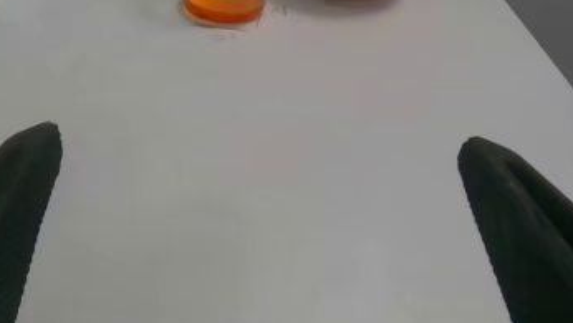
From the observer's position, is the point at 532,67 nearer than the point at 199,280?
No

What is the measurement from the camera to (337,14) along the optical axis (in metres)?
0.504

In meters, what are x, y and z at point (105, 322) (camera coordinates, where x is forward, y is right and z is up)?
(0.234, -0.082, -0.073)

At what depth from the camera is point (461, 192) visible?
0.342m

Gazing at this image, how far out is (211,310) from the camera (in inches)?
9.77

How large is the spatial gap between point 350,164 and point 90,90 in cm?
18.5

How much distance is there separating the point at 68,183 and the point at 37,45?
160 mm

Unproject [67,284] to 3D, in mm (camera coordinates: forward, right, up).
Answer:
(245, -105, -59)

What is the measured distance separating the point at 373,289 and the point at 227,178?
104 millimetres

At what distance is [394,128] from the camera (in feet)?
1.256

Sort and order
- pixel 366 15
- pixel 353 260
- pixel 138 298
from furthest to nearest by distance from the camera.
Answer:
pixel 366 15 → pixel 353 260 → pixel 138 298

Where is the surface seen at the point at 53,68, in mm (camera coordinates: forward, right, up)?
(377, -170, 68)

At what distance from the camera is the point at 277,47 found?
444 mm

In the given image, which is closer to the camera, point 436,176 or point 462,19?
point 436,176

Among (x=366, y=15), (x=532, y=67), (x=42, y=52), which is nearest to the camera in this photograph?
(x=42, y=52)

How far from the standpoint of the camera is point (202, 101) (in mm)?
373

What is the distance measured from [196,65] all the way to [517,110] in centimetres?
24.2

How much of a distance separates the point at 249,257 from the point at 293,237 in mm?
29

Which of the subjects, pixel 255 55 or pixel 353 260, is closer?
pixel 353 260

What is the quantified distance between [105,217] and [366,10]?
0.339 metres

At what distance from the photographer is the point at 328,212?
31.0 centimetres

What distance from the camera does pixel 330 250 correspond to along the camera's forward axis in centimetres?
28.8

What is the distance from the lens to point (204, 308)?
248 millimetres
